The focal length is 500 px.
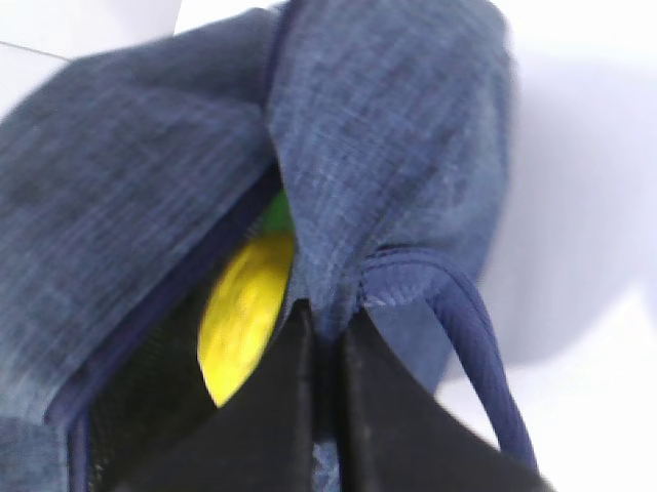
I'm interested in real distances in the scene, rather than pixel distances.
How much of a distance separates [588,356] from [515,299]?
41mm

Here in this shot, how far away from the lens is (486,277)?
0.880 ft

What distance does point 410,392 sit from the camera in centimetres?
7.9

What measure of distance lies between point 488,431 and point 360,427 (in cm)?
21.8

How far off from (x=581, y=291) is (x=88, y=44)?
1025 millimetres

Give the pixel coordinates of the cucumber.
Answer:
(275,211)

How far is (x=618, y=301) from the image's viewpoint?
0.218 meters

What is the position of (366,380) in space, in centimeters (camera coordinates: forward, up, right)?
(8.2, -2.5, 0.6)

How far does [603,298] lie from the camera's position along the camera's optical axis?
0.732 ft

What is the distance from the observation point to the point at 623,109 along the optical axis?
8.72 inches

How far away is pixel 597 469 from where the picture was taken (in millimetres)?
218

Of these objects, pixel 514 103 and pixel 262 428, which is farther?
pixel 514 103

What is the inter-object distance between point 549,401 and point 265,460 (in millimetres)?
214

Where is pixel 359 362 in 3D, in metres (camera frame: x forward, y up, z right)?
(0.088, -0.024, 0.005)

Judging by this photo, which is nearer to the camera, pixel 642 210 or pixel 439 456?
pixel 439 456

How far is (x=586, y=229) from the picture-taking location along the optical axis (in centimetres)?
23.0

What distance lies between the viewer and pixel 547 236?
0.801ft
